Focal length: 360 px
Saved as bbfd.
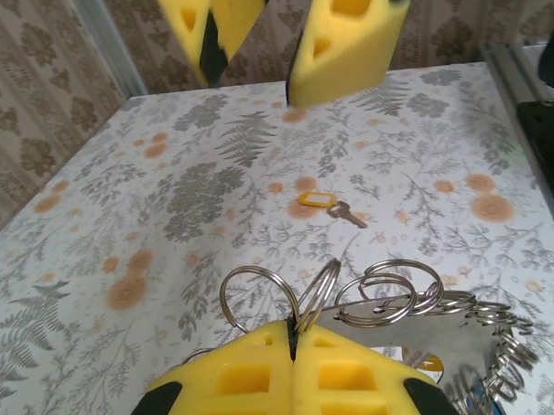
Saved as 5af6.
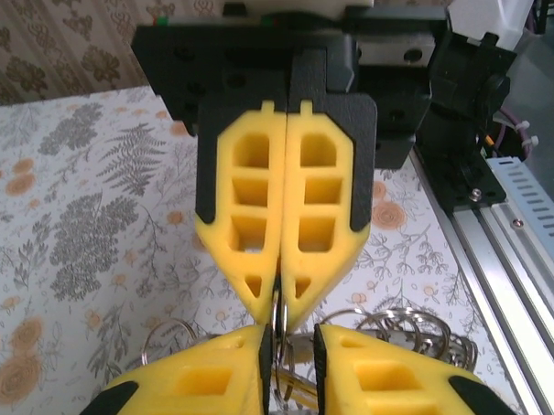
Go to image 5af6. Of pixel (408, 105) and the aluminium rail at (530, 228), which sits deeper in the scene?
the aluminium rail at (530, 228)
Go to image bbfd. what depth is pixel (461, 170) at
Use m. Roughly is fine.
0.42 metres
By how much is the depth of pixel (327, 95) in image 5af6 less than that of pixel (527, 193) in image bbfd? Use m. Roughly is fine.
0.27 metres
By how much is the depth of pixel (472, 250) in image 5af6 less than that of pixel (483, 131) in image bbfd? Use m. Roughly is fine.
0.10 metres
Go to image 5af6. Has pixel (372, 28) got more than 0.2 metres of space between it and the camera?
no
